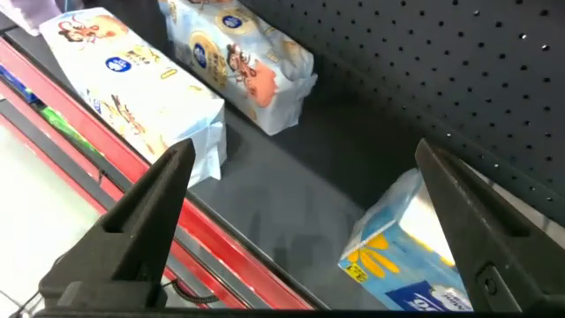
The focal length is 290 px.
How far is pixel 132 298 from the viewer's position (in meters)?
0.062

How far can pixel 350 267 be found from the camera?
0.347m

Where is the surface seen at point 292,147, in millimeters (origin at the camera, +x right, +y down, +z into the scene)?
(17, -16, 434)

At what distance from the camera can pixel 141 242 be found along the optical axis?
0.079 meters

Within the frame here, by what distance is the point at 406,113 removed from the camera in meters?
0.435

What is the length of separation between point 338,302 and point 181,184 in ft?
0.977

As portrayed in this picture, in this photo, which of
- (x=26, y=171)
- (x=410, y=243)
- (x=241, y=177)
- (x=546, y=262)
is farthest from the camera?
(x=26, y=171)

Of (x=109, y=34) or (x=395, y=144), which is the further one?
(x=395, y=144)

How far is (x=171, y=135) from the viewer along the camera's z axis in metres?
0.260

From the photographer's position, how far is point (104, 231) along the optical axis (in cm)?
7.7

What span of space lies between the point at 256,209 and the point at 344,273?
137mm

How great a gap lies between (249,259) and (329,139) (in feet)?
0.704

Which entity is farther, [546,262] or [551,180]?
[551,180]

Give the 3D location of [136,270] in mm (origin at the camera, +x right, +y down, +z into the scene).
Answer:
(-38, 30, 76)

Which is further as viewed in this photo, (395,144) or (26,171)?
(26,171)

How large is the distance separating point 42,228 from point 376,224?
4.259ft

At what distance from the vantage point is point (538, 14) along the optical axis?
0.288 m

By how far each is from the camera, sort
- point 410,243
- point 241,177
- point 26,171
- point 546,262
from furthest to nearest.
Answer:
1. point 26,171
2. point 241,177
3. point 410,243
4. point 546,262

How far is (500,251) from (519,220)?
0.044 ft

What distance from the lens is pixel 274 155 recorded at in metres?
0.421

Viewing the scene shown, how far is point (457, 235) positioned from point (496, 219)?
0.015 metres

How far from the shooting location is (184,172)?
115 mm

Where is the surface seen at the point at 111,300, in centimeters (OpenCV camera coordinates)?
(-3.6, 3.0, 6.1)
